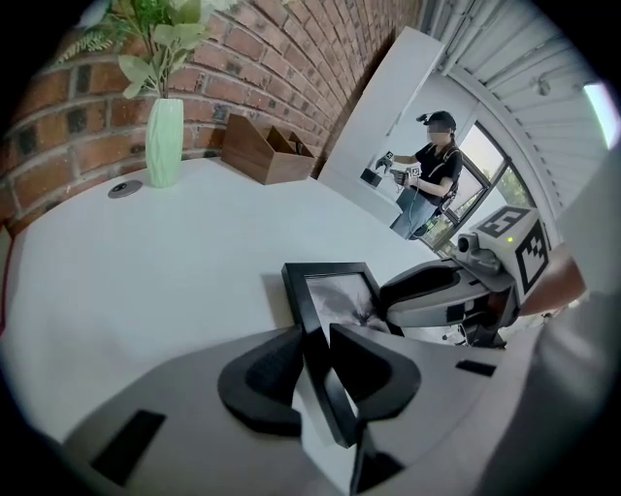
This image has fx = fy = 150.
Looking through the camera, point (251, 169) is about 10.9 inches away.
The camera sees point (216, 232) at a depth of 6.0 inches.
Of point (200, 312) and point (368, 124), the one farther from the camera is point (368, 124).
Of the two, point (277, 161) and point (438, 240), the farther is point (438, 240).
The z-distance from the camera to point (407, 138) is 55.6 inches.
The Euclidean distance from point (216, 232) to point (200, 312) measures 3.7 inches.
